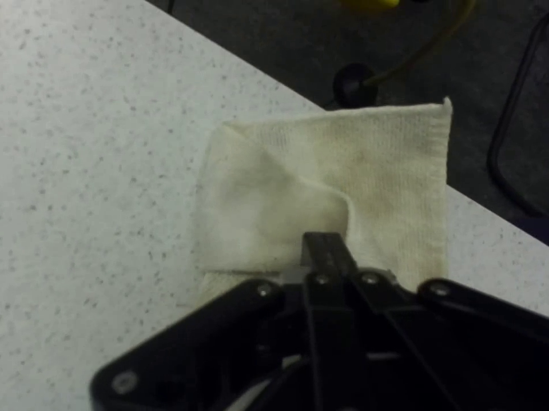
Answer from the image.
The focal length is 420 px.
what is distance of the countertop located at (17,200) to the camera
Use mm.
Roughly 166 mm.
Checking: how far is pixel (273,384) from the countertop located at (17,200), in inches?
Approximately 5.4 in.
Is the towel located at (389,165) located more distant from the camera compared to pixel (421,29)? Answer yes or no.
No.
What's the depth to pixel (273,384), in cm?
The depth is 8.9 cm.
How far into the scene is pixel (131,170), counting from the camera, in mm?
It's 181 mm away.
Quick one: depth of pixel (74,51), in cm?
Looks like 17.0 cm.
